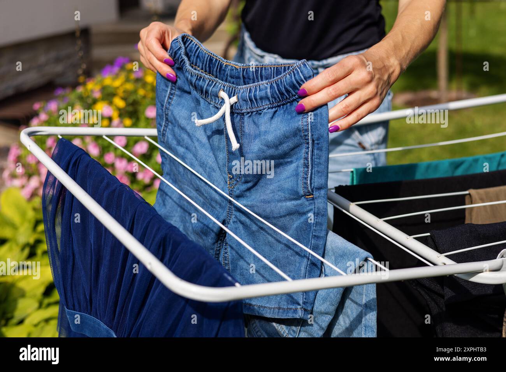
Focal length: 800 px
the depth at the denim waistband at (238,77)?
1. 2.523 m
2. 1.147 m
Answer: 2
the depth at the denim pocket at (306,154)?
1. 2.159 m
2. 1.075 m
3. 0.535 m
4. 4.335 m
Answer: 2
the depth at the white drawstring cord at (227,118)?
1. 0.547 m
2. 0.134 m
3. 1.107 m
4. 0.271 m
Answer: 3
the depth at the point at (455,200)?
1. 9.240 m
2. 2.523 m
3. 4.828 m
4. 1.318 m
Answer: 4
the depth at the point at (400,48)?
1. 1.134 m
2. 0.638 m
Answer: 1
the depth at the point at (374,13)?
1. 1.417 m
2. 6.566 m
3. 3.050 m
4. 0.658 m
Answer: 1
